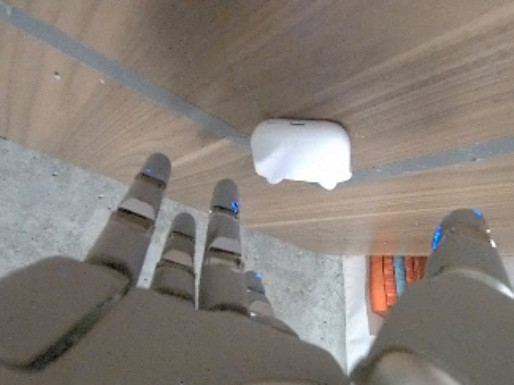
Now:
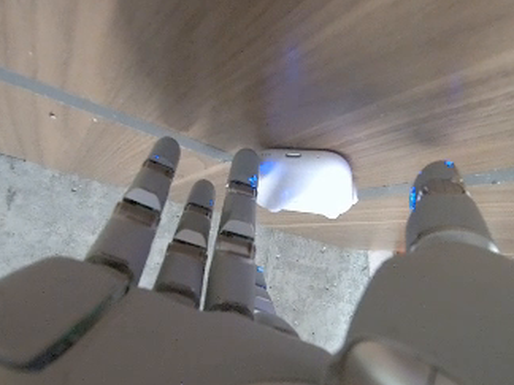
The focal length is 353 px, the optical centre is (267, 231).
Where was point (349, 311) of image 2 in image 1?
[323, 317]
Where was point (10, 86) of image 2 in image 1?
[22, 35]
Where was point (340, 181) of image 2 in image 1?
[339, 152]
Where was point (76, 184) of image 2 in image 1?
[57, 168]
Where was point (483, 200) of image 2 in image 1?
[460, 183]
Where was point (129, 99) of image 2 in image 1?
[146, 54]
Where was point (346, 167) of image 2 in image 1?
[346, 139]
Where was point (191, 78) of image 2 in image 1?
[216, 29]
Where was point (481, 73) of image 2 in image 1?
[480, 29]
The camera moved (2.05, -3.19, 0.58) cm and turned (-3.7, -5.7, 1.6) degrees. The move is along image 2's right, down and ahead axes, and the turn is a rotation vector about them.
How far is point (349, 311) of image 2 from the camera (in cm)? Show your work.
Same point in image 1: (323, 317)
Lens distortion: small, but non-square pixels can throw off triangulation
Depth: about 59.1 cm
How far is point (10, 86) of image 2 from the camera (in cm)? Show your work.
Same point in image 1: (22, 35)
Lens distortion: small, but non-square pixels can throw off triangulation
Depth: about 17.4 cm
